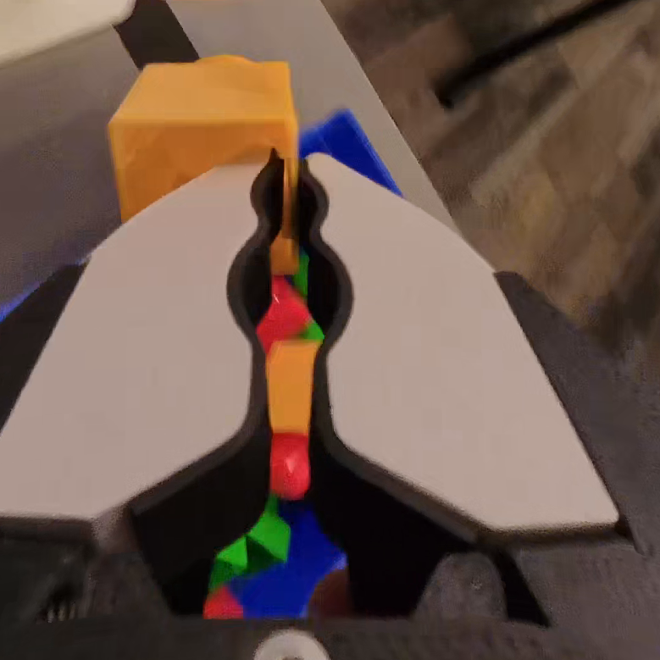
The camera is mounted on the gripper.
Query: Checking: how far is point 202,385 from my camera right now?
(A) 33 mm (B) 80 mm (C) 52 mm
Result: B
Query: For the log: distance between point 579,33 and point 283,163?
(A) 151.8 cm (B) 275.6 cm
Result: B
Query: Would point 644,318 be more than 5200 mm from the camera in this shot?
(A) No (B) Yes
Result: A
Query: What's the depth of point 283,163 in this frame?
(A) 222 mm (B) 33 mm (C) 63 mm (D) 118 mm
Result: D
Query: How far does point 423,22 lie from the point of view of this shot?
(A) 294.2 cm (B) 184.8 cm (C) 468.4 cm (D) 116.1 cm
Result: B
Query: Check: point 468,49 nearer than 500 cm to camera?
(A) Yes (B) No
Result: A
